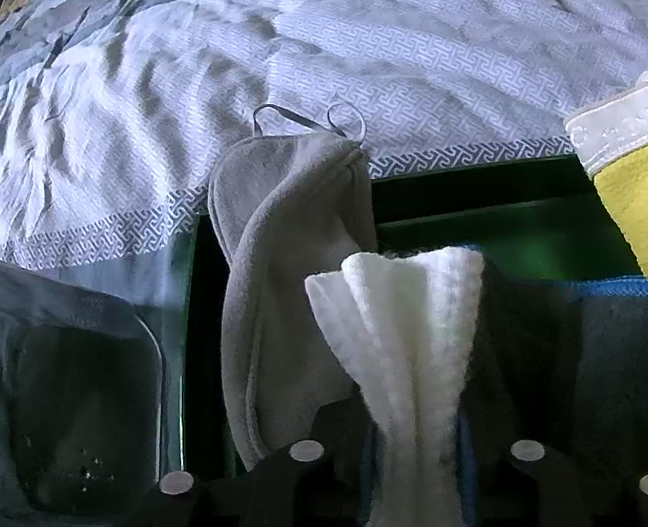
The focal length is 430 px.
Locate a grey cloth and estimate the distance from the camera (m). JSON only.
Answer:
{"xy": [284, 245], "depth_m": 0.149}

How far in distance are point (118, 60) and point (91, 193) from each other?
0.177 m

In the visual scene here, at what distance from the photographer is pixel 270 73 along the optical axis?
0.281m

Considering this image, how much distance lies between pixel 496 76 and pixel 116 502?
12.11 inches

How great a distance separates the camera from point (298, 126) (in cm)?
24.5

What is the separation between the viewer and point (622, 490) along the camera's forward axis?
55 mm

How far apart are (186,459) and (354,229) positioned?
111 millimetres

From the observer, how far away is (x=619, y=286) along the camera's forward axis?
0.105 metres

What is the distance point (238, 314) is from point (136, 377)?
99mm

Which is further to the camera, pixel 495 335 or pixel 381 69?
pixel 381 69

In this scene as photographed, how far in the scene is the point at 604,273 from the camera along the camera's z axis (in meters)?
0.168

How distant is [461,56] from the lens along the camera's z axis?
244mm

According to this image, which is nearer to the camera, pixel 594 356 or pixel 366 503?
pixel 366 503

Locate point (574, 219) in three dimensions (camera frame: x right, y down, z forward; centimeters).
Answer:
(12.1, -2.2, 18.2)

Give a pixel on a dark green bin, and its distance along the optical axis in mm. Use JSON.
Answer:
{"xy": [479, 189], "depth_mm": 187}

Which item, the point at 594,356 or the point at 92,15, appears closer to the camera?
the point at 594,356

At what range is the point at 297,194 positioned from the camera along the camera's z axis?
0.521ft

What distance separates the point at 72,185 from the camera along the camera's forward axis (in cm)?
27.6

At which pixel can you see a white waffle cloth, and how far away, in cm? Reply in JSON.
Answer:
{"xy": [409, 321], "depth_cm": 10.0}

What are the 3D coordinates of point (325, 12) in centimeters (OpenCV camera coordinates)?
(-0.8, -20.6, 31.1)
